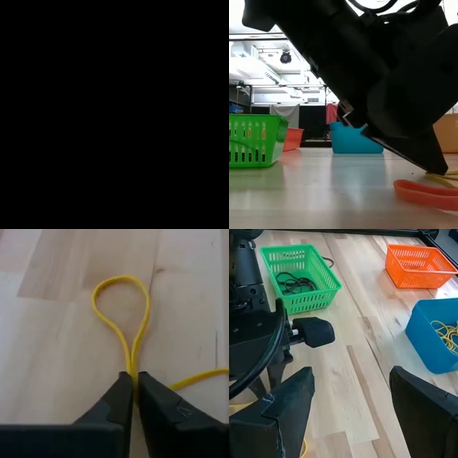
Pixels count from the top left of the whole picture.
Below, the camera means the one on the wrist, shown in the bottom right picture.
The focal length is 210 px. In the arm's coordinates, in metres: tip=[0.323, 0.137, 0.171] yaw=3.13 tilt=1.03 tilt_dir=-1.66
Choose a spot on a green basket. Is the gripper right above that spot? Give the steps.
Green basket: pixel (301, 267)
Going straight down, the gripper lands at: (323, 449)
Gap right in the picture ≈ -0.065 m
Gap up in the picture ≈ 0.362 m
Picture right, in the arm's axes = (cos(yaw), sin(yaw)) = (cos(3.13), sin(3.13)) = (-1.000, 0.012)
Picture up, in the arm's axes = (-sin(yaw), cos(yaw)) = (-0.012, -1.000)
Move = gap right × picture right + gap up × picture up = -0.065 × (-1.000, 0.012) + 0.362 × (-0.012, -1.000) = (0.061, -0.363) m
Target = tip + move = (0.323, 0.137) + (0.061, -0.363) = (0.384, -0.226) m
Distance to move = √(0.061² + (-0.363)²) = 0.368 m
Lined up (within 0.02 m)? 0.368 ≥ 0.02, so no
